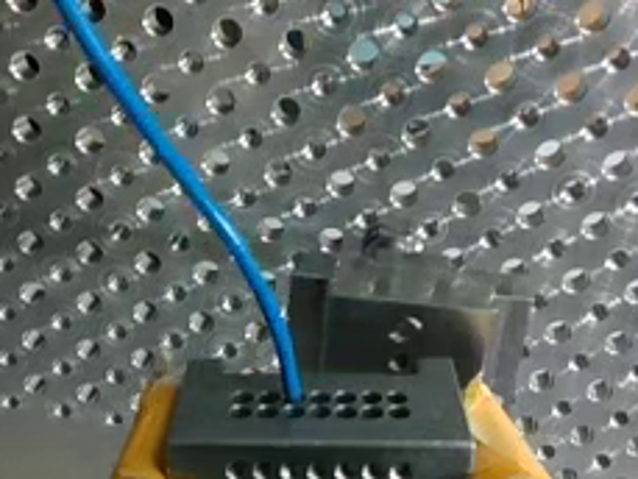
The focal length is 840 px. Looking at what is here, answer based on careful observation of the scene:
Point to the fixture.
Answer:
(419, 327)

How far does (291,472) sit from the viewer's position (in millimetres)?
106

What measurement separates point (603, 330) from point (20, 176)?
0.20 m

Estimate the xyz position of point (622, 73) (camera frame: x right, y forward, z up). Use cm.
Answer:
(8.6, 24.3, 4.7)

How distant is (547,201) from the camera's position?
0.26 m

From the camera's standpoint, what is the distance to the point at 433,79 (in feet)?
0.81

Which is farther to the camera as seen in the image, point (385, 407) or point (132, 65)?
point (132, 65)

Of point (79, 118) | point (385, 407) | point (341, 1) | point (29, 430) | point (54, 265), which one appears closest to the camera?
point (385, 407)

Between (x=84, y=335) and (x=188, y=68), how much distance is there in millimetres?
107

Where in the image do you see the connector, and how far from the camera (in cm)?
(321, 416), 11.1 cm

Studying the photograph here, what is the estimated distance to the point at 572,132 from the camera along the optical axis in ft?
0.82

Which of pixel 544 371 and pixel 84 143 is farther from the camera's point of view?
pixel 544 371

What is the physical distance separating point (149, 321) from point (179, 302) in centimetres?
1.4

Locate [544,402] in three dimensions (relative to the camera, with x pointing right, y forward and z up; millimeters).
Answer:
(79, 294, -57)

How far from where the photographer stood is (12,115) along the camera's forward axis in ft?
0.87

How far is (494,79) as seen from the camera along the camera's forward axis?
247mm

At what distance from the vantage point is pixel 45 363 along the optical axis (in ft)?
1.00

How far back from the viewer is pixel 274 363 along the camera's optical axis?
0.30 m
